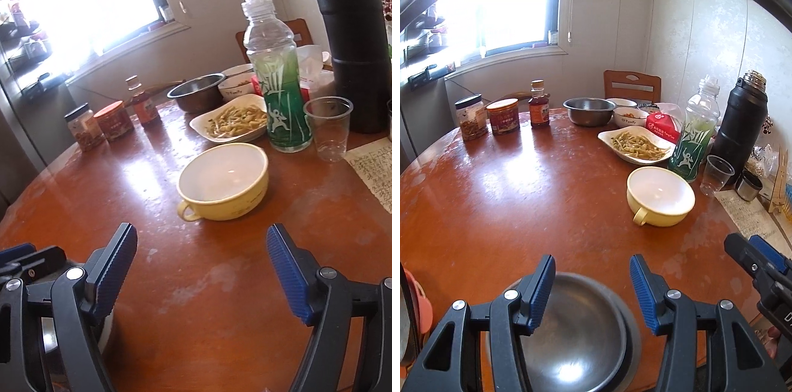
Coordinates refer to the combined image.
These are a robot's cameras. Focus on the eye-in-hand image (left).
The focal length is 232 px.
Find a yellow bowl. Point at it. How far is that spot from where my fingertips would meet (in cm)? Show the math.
Where the fingertips would meet: at (206, 229), depth ~ 12.9 cm
Yellow bowl: at (223, 181), depth ~ 30.7 cm
Ahead = object depth - fingertip depth = 30.7 - 12.9 = 17.8 cm
Right of the fingertips ~ 2.5 cm
Down from the fingertips ~ -1.5 cm
Total distance = sqrt(ahead**2 + right**2 + down**2) = sqrt(17.8**2 + 2.5**2 + (-1.5)**2) = 18.0 cm
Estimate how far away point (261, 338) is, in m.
0.147
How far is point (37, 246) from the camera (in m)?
0.352
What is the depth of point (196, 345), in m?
0.158
